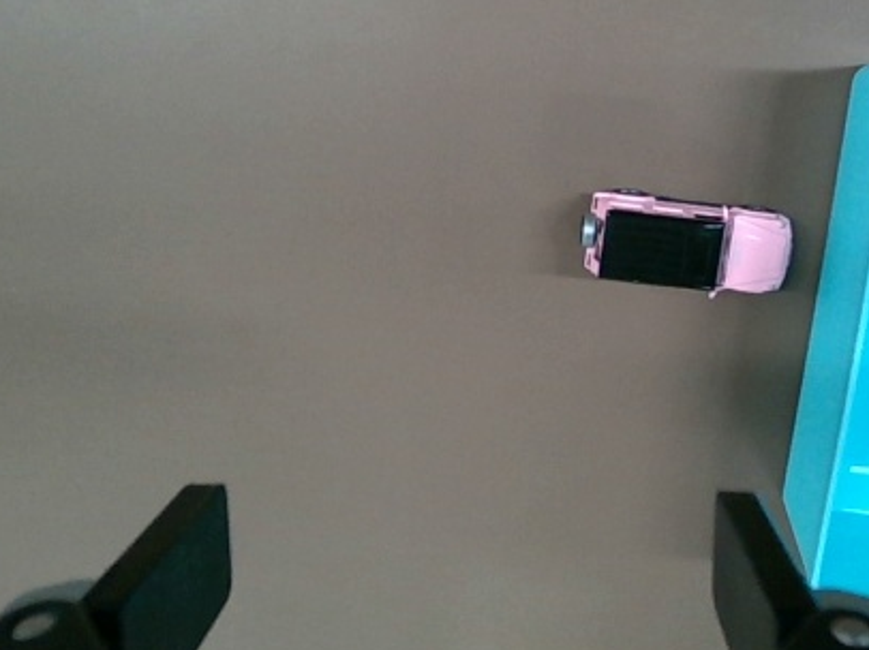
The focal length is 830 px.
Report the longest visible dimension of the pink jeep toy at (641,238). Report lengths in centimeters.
13 cm.
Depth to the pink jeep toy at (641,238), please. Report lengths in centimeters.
That's 49 cm.
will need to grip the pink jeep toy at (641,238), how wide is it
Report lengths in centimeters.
5 cm wide.
